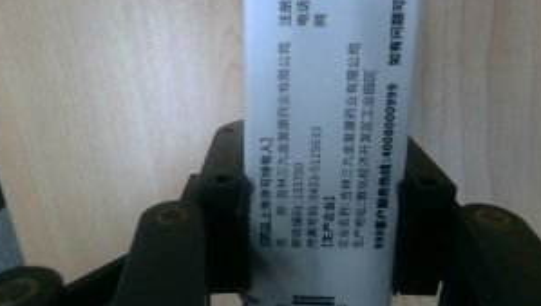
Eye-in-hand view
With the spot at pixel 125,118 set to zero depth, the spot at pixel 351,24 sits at -114 mm.
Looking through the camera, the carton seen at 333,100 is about 72 mm away.
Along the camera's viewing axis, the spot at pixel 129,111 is 181 mm out.
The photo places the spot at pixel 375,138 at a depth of 74 mm.
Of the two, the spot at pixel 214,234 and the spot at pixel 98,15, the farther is the spot at pixel 98,15.
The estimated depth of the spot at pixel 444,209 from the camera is 77 mm.
